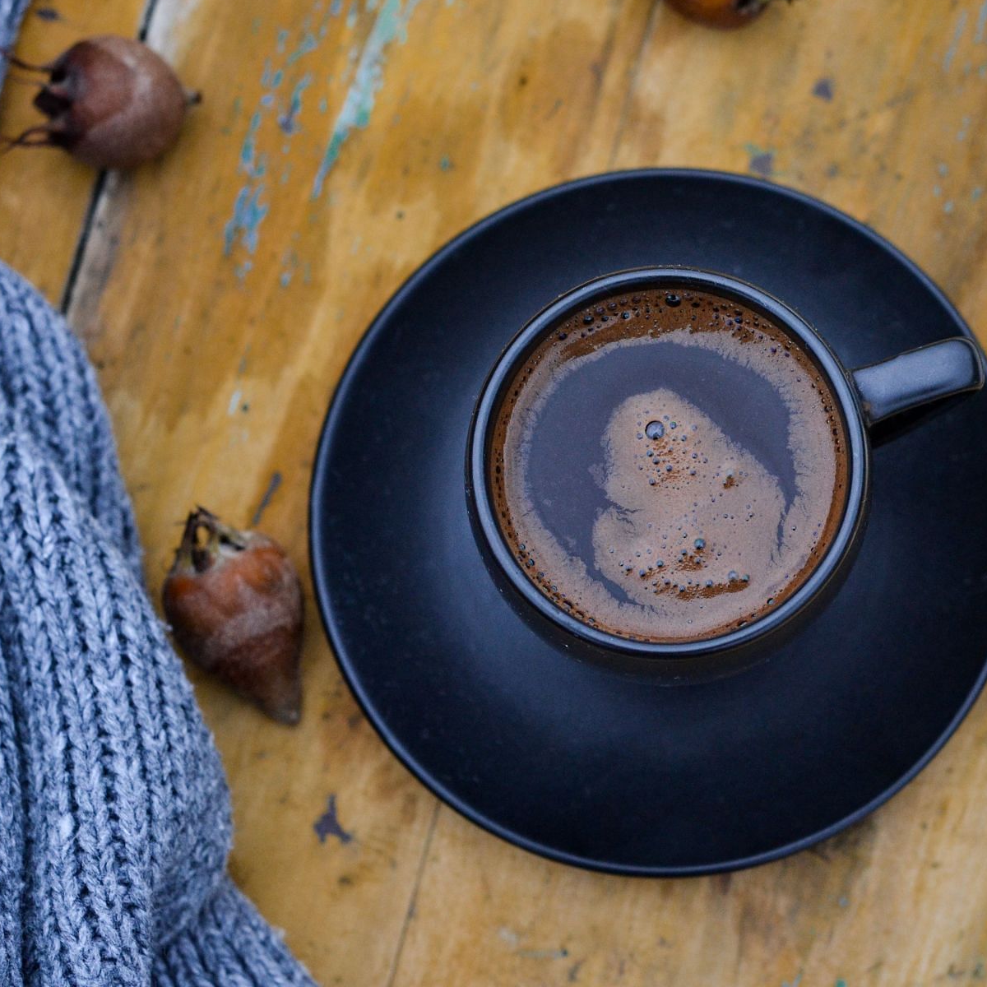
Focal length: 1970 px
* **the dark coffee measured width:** 6 cm
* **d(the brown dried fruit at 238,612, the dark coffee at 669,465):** 10 cm
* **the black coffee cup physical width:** 7 cm
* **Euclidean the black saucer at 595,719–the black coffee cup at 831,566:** 7 cm
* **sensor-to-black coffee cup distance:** 32 cm
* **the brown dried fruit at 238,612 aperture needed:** 3 cm
